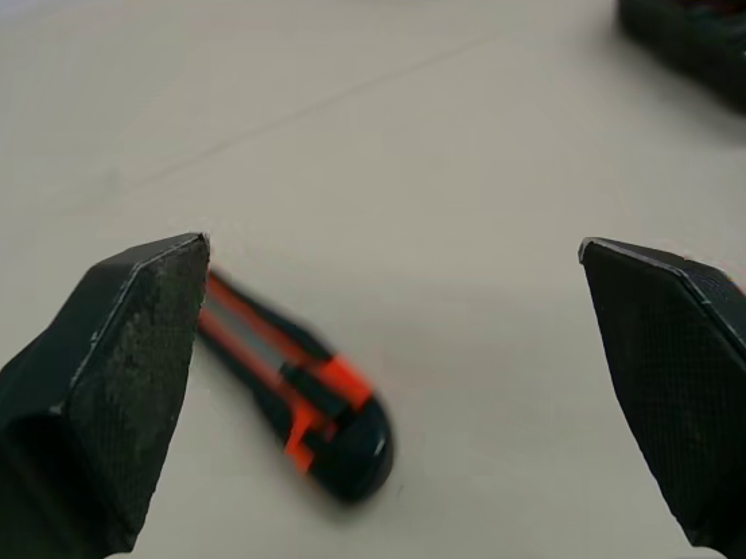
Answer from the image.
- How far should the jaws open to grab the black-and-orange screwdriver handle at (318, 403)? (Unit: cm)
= 3.7
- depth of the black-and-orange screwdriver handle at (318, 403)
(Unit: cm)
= 20.4
